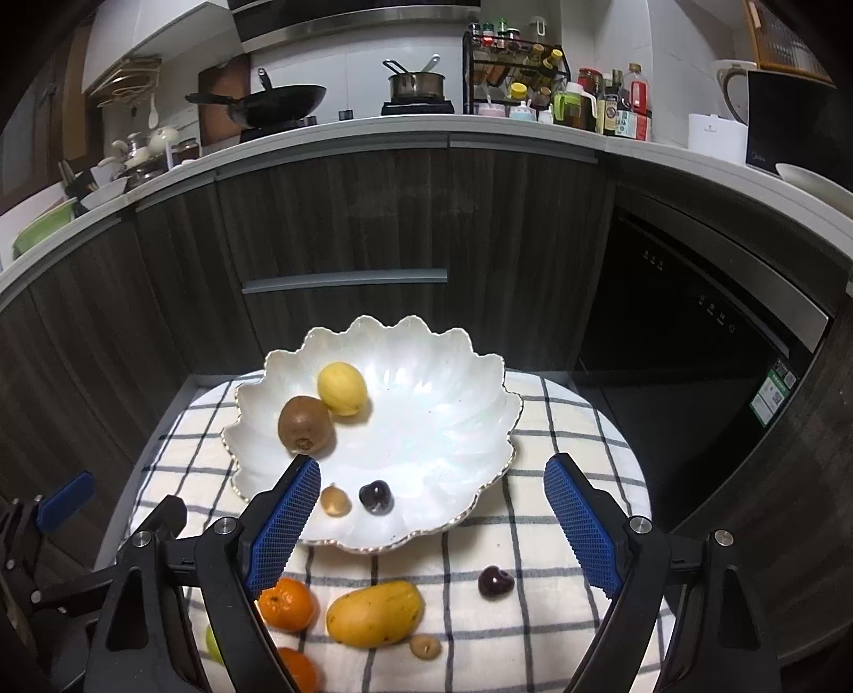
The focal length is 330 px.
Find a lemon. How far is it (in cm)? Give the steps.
Position in the image: (341, 388)
Edges: (322, 368), (361, 407)
Span in the image = √((361 - 322)² + (407 - 368)²) = 55 px
Physical span ≈ 6.0 cm
Depth = focal length · physical span / span in the image = 330 · 6.0 / 55 = 36.0 cm
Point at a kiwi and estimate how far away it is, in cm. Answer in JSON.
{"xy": [303, 419], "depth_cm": 29.9}
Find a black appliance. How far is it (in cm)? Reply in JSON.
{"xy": [700, 343], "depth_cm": 40.9}
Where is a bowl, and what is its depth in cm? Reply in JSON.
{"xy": [440, 415], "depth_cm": 36.3}
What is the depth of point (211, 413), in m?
0.372
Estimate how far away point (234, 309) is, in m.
0.863
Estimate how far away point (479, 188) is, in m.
0.671
